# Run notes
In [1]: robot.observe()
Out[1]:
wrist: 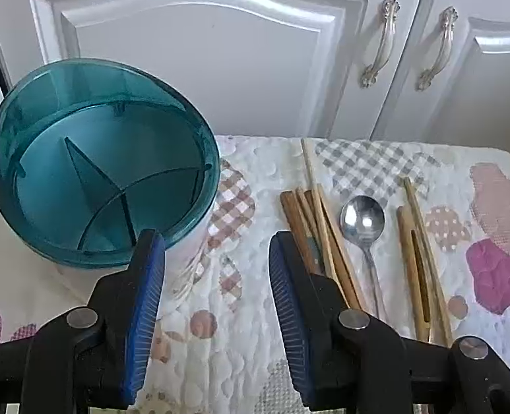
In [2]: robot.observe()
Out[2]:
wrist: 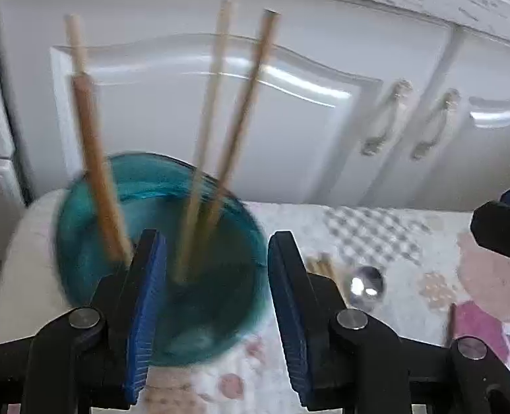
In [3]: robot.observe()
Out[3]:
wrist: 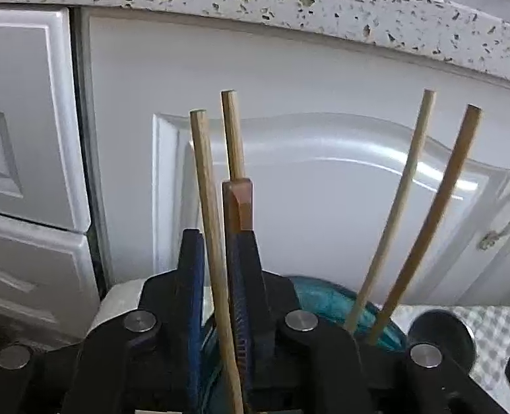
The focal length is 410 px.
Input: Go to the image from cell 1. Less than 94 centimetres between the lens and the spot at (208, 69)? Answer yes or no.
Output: yes
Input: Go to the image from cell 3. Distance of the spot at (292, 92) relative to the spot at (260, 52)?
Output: 3.9 centimetres
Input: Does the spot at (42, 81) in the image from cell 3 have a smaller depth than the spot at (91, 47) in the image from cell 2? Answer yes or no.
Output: yes
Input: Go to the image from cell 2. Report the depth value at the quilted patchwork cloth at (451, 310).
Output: 38.3 centimetres
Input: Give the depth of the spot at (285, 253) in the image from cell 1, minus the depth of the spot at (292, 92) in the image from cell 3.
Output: -16.8 centimetres
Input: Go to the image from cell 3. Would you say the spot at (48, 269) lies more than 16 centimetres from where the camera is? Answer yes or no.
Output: yes
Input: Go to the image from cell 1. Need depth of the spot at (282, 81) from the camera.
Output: 41.5 centimetres
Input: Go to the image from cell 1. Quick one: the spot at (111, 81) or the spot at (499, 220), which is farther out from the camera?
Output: the spot at (499, 220)
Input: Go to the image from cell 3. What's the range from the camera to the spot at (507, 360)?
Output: 31.9 centimetres
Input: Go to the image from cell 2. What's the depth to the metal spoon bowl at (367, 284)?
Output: 36.4 centimetres
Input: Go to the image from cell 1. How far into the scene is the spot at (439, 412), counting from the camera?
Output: 7.3 centimetres
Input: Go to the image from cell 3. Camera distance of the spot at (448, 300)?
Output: 46.9 centimetres
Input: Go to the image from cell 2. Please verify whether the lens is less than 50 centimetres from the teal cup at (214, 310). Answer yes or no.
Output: yes
